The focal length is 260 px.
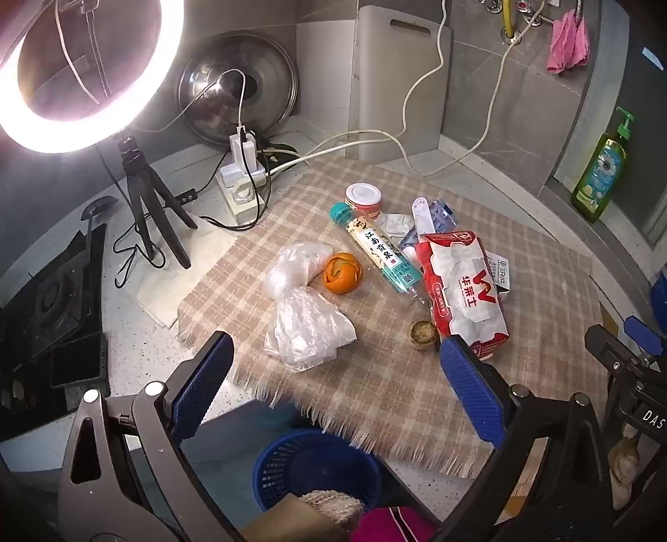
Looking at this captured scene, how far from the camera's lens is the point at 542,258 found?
0.361m

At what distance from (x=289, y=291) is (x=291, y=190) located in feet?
0.761

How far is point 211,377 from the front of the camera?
8.4cm

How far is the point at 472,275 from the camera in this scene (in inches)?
10.21

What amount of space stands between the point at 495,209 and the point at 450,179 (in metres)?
0.125

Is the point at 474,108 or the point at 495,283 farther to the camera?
the point at 474,108

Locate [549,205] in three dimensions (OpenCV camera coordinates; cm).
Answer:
(48.8, -13.2, 42.3)

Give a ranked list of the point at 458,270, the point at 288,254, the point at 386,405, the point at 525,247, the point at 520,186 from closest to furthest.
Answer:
the point at 386,405 → the point at 458,270 → the point at 288,254 → the point at 525,247 → the point at 520,186

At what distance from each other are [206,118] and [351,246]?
1.419ft

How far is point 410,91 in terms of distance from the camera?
1.420ft

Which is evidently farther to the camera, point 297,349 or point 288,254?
point 288,254

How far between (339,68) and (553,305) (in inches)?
22.86

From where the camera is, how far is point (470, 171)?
21.90 inches

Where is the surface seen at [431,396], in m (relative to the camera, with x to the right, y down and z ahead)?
(0.101, 0.139, 0.230)

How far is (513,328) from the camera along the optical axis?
27.6cm

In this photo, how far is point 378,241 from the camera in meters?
0.306

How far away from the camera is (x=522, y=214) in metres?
0.470

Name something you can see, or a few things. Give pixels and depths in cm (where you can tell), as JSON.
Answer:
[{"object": "power strip", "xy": [243, 184], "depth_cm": 37.4}, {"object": "crumpled clear plastic bag", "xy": [304, 300]}, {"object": "red-and-white paper bag", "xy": [461, 292], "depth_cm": 25.6}, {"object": "pot lid", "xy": [237, 90], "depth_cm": 43.2}, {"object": "tripod", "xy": [83, 75]}, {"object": "red-lidded tub", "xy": [364, 198], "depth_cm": 37.4}]
